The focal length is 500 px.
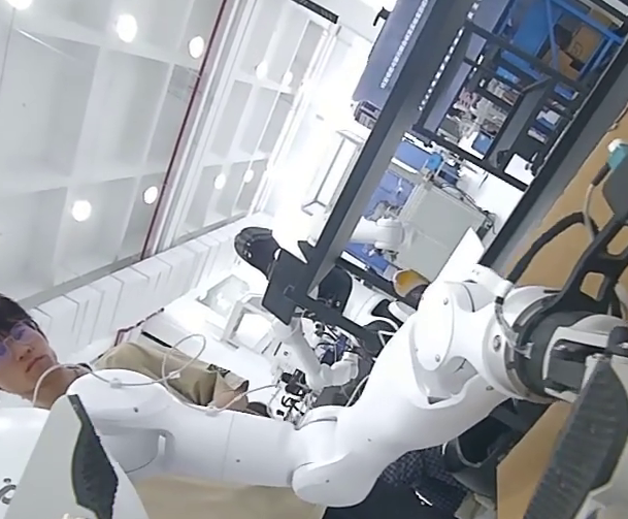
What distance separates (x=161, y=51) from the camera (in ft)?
16.096

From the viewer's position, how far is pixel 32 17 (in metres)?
3.838

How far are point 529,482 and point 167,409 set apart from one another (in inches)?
16.53

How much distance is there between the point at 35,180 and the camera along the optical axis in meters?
4.346

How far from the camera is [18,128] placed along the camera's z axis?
4131mm

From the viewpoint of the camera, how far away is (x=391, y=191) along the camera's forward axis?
4230 mm

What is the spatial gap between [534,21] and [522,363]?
354.8 cm

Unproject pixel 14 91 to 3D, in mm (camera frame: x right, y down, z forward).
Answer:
(-2196, -1196, 3984)

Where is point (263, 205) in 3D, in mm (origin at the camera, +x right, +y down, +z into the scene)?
(-628, -557, 6312)

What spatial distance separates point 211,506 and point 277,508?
0.130m

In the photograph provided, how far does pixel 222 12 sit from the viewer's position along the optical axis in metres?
5.266

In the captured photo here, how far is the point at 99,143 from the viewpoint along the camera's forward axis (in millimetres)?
4857

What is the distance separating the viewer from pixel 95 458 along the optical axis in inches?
3.98

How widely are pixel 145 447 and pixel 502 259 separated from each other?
30.71 inches

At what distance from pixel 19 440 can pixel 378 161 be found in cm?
71.6

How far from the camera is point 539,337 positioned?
28.9cm

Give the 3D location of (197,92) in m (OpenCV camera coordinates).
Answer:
(-1.192, -1.627, 5.481)
